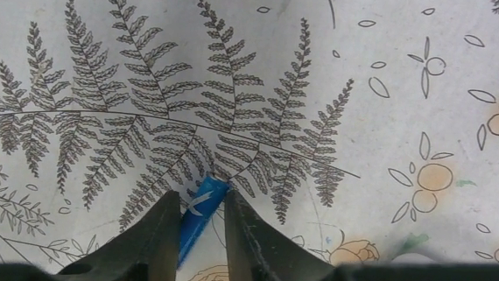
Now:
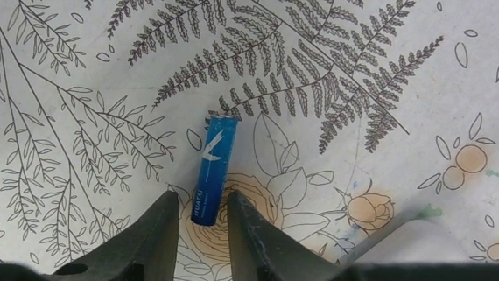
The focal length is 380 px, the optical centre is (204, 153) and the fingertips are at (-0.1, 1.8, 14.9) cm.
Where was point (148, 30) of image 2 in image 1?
[89, 176]
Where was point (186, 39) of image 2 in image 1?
[123, 172]
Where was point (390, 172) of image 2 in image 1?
[356, 217]
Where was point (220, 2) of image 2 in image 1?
[137, 131]
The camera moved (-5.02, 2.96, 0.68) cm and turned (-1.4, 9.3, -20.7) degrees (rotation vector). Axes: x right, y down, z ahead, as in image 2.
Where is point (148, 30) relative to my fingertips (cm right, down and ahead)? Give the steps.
Same point in image 1: (89, 176)
Lens distortion: small
Corrected for the turn = (89, 176) rotated by (1.4, -9.3, 20.7) degrees = (20, 112)
Parallax in x = 20 - 148 = -128 px
Pixels from centre = 20 - 204 = -184 px
Depth = (focal length * move right - pixels from centre * move ahead) / parallax = (380 * (-5.02) - (-184) * 0.68) / (-128) = (-1907.6 - (-125.12)) / (-128) = -1782.48 / (-128) = 13.9 cm
Right of the camera = (x - centre x) * depth / focal length = (148 - 204) * 13.9 / 380 = -2.0 cm
Down from the camera = (y - centre y) * depth / focal length = (30 - 153) * 13.9 / 380 = -4.5 cm
From the fingertips = (right, down, depth) - fingertips = (-2.0, -4.5, 13.9) - (-0.1, 1.8, 14.9) = (-1.9, -6.3, -1.0) cm
Between the fingers? no
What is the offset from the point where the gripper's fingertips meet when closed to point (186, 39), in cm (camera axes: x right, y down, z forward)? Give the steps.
Same point in image 1: (123, 172)
Lens distortion: small
Corrected for the turn = (123, 172) rotated by (1.4, -9.3, 20.7) degrees = (57, 121)
Parallax in x = 57 - 186 = -129 px
Pixels from centre = 57 - 204 = -147 px
Depth = (focal length * move right - pixels from centre * move ahead) / parallax = (380 * (-5.02) - (-147) * 0.68) / (-129) = (-1907.6 - (-99.96)) / (-129) = -1807.64 / (-129) = 14.0 cm
Right of the camera = (x - centre x) * depth / focal length = (186 - 204) * 14.0 / 380 = -0.7 cm
Down from the camera = (y - centre y) * depth / focal length = (39 - 153) * 14.0 / 380 = -4.2 cm
From the fingertips = (right, down, depth) - fingertips = (-0.7, -4.2, 14.0) - (-0.1, 1.8, 14.9) = (-0.6, -6.0, -0.9) cm
Between the fingers? no
